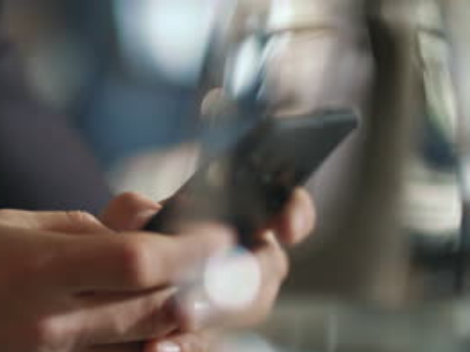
The camera sees the black smartphone at pixel (254, 170) at a depth of 0.64 m.
